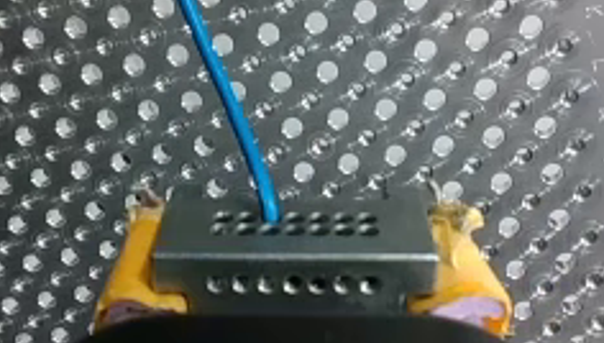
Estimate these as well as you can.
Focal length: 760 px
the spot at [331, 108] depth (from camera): 32.0 cm.
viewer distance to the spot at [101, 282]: 36.6 cm.
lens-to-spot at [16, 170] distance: 35.2 cm.
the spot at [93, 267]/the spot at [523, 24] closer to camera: The spot at [523, 24].
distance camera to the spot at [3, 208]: 35.9 cm.
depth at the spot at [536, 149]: 31.2 cm.
